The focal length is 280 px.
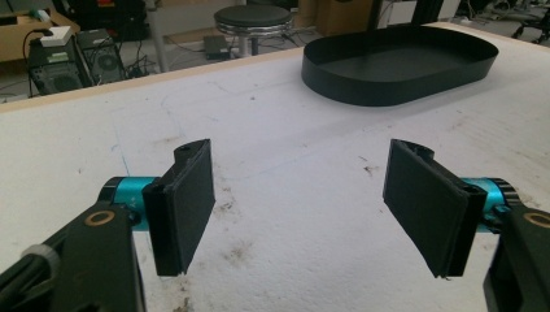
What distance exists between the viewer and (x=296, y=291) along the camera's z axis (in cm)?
15.6

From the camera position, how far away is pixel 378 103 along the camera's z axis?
312mm

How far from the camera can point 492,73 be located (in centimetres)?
39.9

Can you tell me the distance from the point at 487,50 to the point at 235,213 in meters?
0.444

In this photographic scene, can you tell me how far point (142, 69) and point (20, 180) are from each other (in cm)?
188.3

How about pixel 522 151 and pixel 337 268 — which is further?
pixel 522 151

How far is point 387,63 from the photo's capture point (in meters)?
0.418

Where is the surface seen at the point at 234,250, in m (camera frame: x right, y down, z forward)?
(-0.026, 0.058, 0.175)

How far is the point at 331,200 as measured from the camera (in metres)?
0.207

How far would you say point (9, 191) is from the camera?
209 millimetres

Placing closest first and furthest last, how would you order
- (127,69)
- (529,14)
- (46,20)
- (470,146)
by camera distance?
(470,146) < (127,69) < (46,20) < (529,14)

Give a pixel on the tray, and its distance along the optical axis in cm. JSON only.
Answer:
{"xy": [389, 91], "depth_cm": 30.5}

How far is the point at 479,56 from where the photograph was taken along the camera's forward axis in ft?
1.379

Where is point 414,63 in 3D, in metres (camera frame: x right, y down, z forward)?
(0.210, -0.140, 0.422)

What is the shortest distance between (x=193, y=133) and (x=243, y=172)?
75mm

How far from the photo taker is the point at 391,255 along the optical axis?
0.571ft

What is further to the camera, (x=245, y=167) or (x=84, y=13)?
(x=84, y=13)

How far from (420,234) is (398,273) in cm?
9.3
